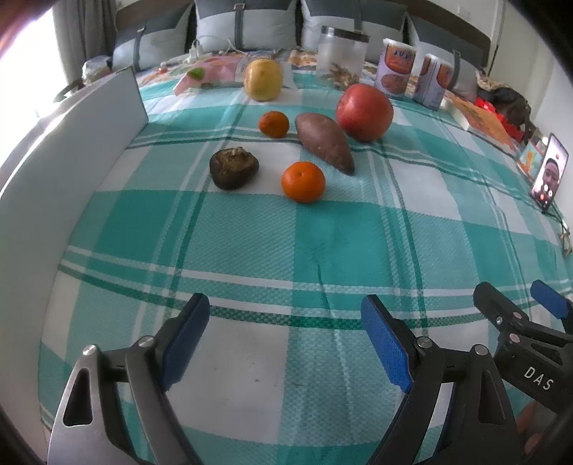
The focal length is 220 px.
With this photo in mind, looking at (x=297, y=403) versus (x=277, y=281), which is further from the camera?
(x=277, y=281)

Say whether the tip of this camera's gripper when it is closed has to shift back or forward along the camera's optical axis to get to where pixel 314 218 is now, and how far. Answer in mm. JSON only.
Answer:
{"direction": "forward", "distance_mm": 34}

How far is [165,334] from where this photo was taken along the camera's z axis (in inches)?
2.85

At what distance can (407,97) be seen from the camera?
336mm

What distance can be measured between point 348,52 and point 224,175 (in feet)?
1.057

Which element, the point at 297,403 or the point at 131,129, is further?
the point at 131,129

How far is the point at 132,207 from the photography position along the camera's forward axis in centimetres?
16.8

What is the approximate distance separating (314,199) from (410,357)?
127 mm

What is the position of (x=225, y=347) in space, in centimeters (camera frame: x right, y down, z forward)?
(-3.4, 6.5, 11.5)

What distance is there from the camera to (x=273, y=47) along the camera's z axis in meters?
0.797

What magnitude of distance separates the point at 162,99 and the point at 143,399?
437mm

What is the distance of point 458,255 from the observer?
14.8 cm

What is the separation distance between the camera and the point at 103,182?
18.9 centimetres

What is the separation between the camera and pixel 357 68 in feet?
0.968

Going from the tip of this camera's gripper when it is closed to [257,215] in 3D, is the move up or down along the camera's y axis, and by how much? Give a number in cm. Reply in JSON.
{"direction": "up", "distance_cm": 5.0}

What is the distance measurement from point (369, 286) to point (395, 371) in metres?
0.073

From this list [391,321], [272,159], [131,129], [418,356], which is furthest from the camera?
[131,129]

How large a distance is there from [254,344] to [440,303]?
13.3cm

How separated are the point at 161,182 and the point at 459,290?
0.280 m

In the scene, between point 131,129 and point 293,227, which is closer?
point 293,227

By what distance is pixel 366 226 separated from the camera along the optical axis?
161 mm

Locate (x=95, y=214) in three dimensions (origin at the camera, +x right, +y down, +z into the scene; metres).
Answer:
(-0.192, -0.022, 0.164)

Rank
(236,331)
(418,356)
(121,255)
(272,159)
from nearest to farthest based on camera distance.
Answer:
1. (418,356)
2. (236,331)
3. (121,255)
4. (272,159)

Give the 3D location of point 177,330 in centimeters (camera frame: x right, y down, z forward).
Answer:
(-4.3, 3.8, 7.7)

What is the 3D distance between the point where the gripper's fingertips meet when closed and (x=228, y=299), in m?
0.034

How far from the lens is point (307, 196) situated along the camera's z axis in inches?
6.32

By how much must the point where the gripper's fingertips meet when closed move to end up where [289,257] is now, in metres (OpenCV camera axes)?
(0.004, -0.021, 0.016)
